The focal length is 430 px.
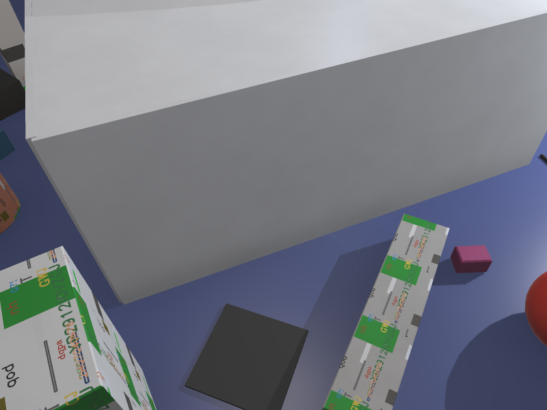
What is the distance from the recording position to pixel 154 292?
1.354 feet

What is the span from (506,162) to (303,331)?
30.9cm

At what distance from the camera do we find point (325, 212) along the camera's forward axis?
42.8 cm

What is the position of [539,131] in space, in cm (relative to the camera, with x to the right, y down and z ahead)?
(29.2, -8.1, 47.6)

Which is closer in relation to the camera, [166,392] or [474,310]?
[166,392]

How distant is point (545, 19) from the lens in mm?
362

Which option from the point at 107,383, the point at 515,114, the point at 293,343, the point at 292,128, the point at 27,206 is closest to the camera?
the point at 107,383

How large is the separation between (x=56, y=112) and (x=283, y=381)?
10.29 inches

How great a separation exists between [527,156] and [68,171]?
482mm

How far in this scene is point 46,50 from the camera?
0.34 metres

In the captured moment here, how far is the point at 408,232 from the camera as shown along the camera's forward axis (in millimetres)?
405

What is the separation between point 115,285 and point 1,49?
457 mm

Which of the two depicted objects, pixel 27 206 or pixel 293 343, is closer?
pixel 293 343

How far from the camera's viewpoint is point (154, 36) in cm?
35.5

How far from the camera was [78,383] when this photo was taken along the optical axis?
0.612 feet

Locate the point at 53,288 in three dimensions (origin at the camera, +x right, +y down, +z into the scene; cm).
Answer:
(-11.1, 4.2, 22.0)

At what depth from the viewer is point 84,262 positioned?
17.44 inches

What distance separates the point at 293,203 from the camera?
40.1 centimetres

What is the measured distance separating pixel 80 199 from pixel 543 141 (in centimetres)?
53.6

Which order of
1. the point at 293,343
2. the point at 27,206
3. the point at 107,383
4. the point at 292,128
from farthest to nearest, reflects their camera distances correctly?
1. the point at 27,206
2. the point at 293,343
3. the point at 292,128
4. the point at 107,383

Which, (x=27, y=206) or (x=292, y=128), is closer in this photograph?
(x=292, y=128)

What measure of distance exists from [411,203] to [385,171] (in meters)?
0.08

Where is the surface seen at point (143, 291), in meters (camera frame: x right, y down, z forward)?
(-0.121, 0.081, 0.405)
